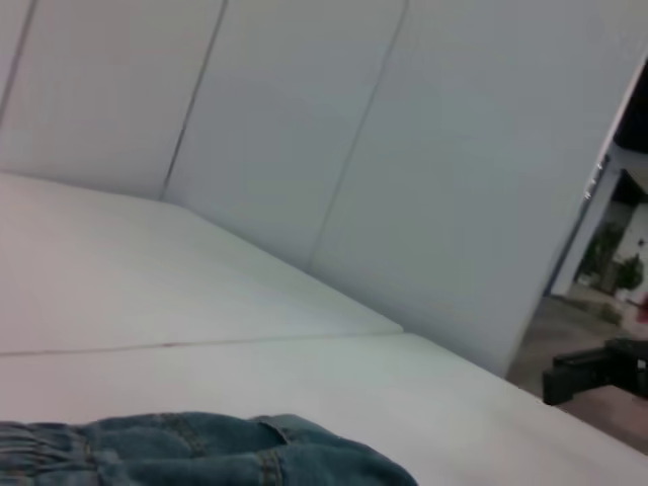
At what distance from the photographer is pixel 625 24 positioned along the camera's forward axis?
2.819 ft

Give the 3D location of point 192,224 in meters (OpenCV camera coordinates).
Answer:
(-0.229, -0.040, 1.137)

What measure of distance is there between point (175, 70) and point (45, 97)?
270 millimetres

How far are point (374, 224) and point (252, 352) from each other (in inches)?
18.98

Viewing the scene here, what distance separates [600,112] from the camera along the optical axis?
2.830ft

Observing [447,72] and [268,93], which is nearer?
[447,72]

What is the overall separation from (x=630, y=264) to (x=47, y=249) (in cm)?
423.8

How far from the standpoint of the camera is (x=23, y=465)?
1.065 ft

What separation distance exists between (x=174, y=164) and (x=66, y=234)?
55.0cm

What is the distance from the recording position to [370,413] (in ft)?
1.843

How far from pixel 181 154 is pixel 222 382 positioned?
2.846 feet

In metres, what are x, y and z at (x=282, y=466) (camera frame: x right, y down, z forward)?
(-0.020, 0.127, 0.357)

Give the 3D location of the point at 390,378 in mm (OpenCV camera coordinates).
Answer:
(80, 145, 677)

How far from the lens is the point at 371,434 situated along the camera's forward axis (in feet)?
1.701

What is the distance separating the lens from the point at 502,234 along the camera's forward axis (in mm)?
917

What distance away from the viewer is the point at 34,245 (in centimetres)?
70.0

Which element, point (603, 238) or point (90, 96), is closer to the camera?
point (90, 96)

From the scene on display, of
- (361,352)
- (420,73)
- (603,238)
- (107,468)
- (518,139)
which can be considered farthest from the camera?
(603,238)

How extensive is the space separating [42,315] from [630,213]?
14.384ft

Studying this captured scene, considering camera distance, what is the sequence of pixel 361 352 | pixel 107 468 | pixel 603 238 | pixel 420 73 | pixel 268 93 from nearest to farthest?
1. pixel 107 468
2. pixel 361 352
3. pixel 420 73
4. pixel 268 93
5. pixel 603 238

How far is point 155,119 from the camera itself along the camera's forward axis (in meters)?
1.197

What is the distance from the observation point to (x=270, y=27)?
3.968ft
